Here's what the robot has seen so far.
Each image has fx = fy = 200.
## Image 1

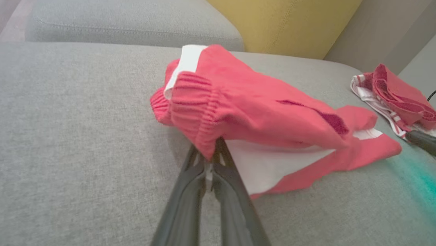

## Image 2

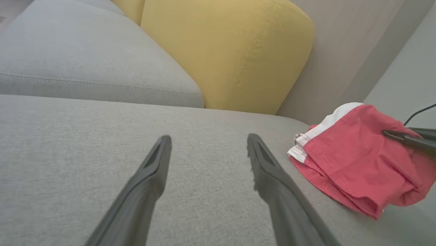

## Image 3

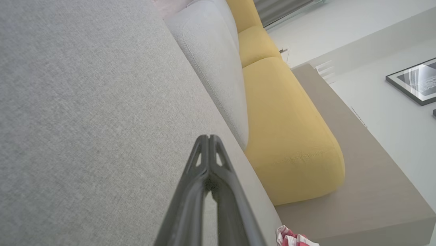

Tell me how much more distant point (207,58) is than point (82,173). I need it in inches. 20.4
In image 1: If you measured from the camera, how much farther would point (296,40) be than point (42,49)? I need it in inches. 14.8
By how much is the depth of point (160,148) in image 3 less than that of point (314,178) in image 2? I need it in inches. 3.8
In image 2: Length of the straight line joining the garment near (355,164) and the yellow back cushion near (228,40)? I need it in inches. 19.4
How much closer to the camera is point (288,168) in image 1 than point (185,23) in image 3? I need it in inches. 20.5
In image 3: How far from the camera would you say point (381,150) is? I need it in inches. 37.7
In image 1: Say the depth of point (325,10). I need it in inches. 22.3
